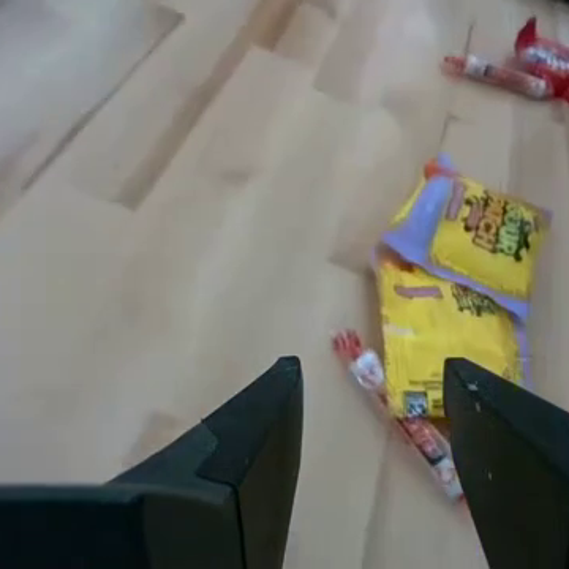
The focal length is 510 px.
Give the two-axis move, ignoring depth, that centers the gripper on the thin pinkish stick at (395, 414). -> 0.6 inches to the right, 2.3 inches down
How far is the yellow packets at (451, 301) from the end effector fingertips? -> 5.2 inches
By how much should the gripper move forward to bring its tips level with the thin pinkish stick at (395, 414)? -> 2.9 inches
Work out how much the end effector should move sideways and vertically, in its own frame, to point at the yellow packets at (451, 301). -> 1.8 inches to the right, 1.1 inches down
